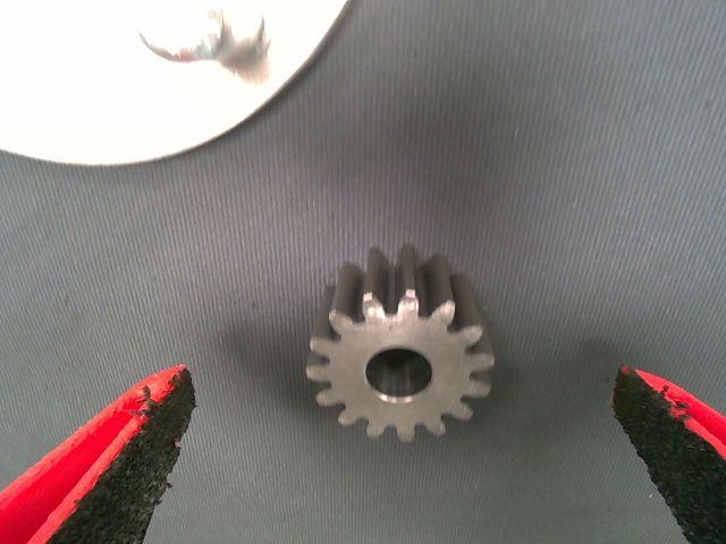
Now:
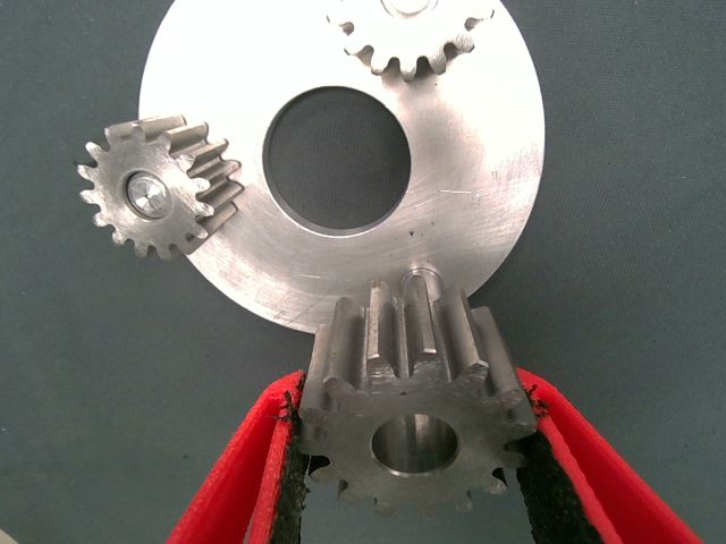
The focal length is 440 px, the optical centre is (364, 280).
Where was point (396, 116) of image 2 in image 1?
out of view
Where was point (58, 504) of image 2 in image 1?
out of view
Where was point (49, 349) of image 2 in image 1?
out of view
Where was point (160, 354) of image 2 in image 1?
out of view
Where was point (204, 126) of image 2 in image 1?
out of view
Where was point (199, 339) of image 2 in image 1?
out of view
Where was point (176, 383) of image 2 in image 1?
out of view
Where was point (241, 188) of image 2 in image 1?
out of view
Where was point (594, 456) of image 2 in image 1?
on the gripper
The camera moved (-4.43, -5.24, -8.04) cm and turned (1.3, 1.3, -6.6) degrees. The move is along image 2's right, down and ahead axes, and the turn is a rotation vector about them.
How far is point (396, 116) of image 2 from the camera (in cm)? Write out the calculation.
In image 1: out of view, so can't triangulate
Depth by eye ≈ 14.1 cm
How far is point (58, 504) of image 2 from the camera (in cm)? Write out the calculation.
In image 1: out of view, so can't triangulate
Depth by eye ≈ 24.6 cm
